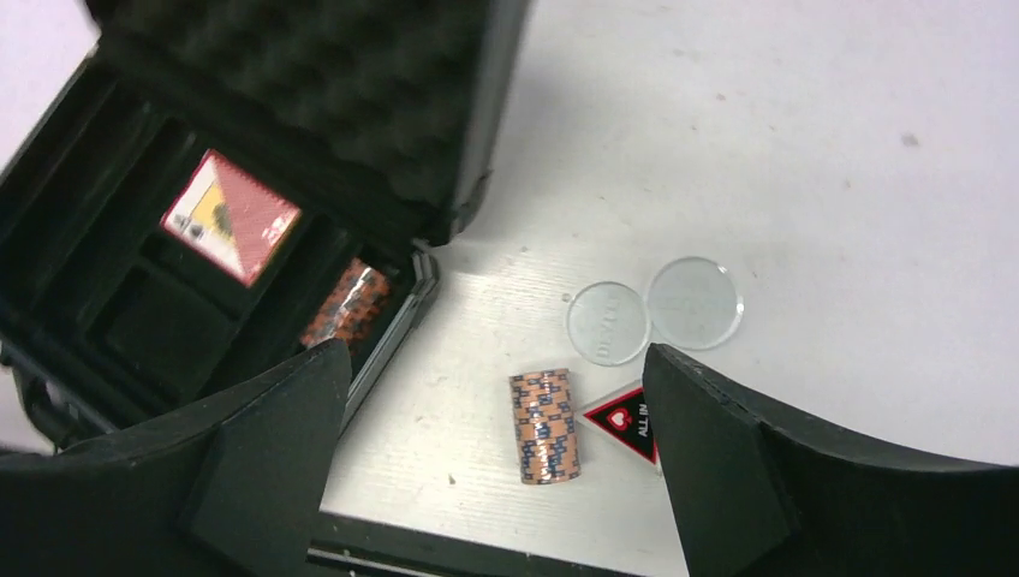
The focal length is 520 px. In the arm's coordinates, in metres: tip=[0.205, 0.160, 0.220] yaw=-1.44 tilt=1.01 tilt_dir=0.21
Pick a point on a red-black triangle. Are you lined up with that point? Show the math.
Red-black triangle: at (620, 417)
Spot straight below the gripper: (542, 355)
Error right in the picture: about 0.052 m
Error up in the picture: about -0.041 m
Picture right, in the arm's axes = (cos(yaw), sin(yaw)) = (cos(-1.44), sin(-1.44)) = (0.130, -0.991)
Picture up, in the arm's axes = (-sin(yaw), cos(yaw)) = (0.991, 0.130)
Move = error right * picture right + error up * picture up = 0.052 * (0.130, -0.991) + (-0.041) * (0.991, 0.130) = (-0.034, -0.057) m
Target = tip + move = (0.205, 0.160) + (-0.034, -0.057) = (0.171, 0.103) m
Distance to move = sqrt((-0.034)^2 + (-0.057)^2) = 0.066 m
Lined up (within 0.02 m)? 0.066 >= 0.02, so no
